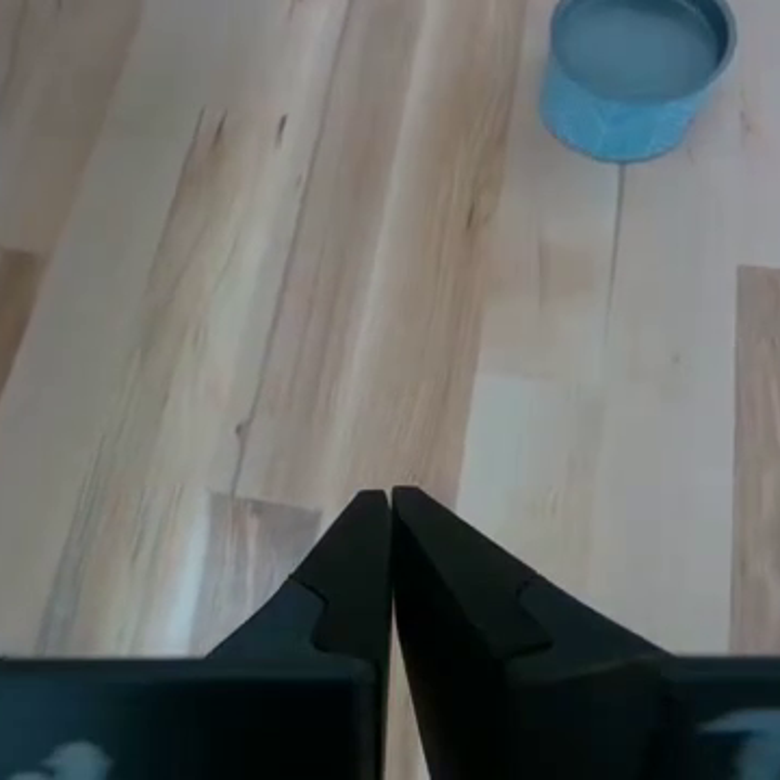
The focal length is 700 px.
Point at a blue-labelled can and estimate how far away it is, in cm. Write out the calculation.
Pixel: (640, 50)
Endpoints: (544, 81), (713, 81)
Size in pixels = 713 - 544 = 169 px
Real size: about 5.7 cm
Depth = focal length * real size / size in pixels = 700 * 5.7 / 169 = 23.6 cm
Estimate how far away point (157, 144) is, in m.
0.302
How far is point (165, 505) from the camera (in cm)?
24.9
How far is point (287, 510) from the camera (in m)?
0.243
